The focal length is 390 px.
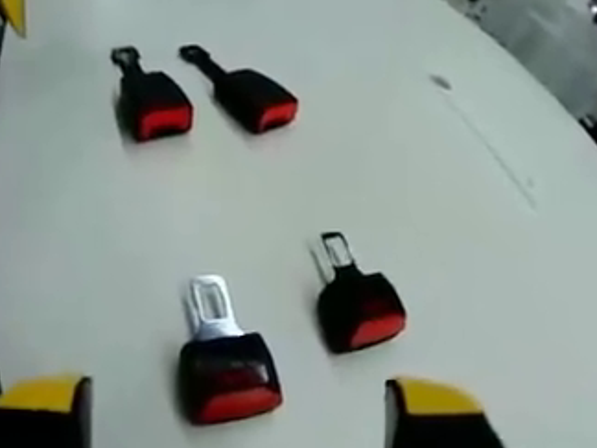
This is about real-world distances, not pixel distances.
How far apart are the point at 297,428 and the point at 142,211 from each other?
177 mm

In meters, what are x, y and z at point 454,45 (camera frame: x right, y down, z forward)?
(0.367, -0.388, 0.763)

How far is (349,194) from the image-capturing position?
335 mm

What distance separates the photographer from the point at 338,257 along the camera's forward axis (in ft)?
0.95

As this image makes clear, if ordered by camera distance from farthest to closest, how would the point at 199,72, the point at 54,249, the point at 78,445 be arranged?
1. the point at 199,72
2. the point at 54,249
3. the point at 78,445

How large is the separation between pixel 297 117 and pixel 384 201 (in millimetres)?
120

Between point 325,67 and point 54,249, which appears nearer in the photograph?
point 54,249

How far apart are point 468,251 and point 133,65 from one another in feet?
1.23

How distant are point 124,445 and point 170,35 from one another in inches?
16.67

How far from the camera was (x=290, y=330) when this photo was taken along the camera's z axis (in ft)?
0.80

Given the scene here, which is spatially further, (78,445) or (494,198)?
(494,198)

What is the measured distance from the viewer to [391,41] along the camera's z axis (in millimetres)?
615

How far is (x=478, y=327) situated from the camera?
0.30 meters

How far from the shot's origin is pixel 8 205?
21.7 cm

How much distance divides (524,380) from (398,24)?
0.67 meters

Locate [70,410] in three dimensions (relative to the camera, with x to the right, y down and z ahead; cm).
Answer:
(-5.2, 4.6, 7.4)

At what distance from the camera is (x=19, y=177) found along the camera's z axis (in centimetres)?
23.2

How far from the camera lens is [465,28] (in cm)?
92.7

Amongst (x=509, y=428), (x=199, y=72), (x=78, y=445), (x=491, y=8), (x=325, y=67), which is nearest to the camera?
(x=78, y=445)

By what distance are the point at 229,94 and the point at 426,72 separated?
0.38 meters

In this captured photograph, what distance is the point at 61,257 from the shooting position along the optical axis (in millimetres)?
214

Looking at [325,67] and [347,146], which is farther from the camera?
[325,67]

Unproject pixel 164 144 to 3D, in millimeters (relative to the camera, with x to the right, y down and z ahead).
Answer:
(-107, -65, 299)
